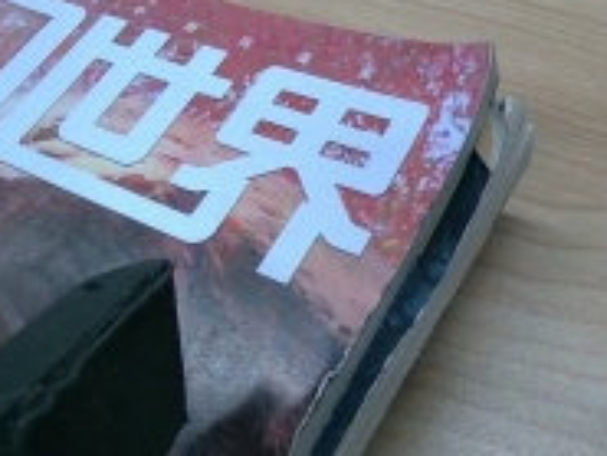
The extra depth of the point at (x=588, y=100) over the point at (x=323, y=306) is 5.2 centimeters.
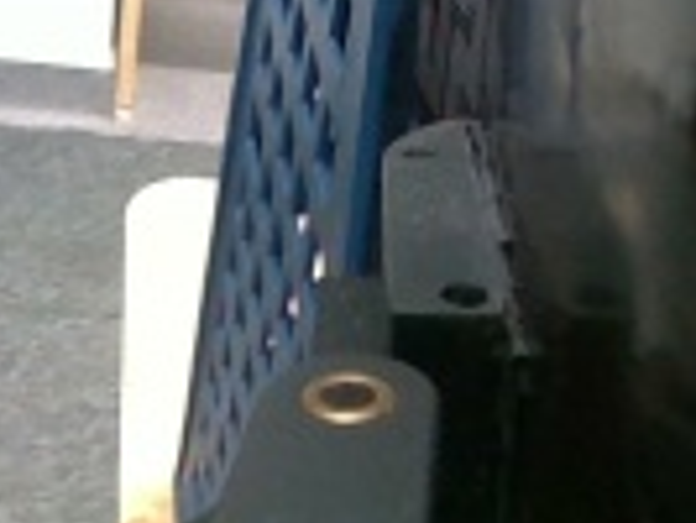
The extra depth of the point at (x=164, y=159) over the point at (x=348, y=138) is 139.7 centimeters.
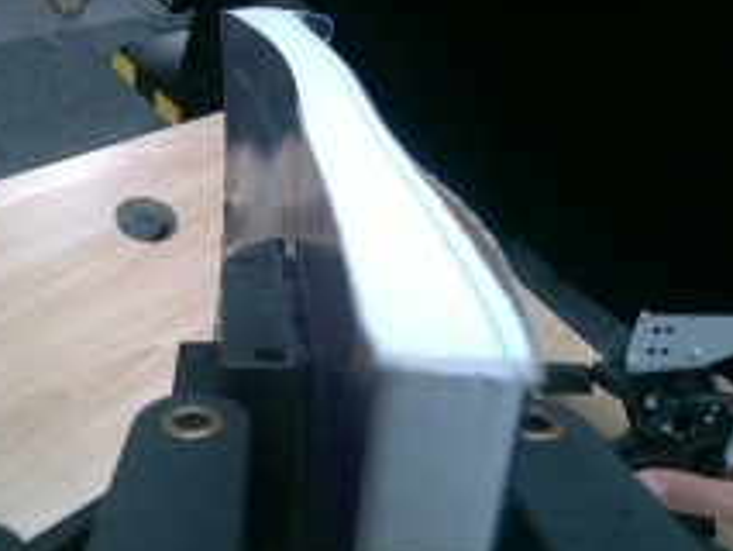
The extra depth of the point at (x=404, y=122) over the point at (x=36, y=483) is 130.0 centimeters.
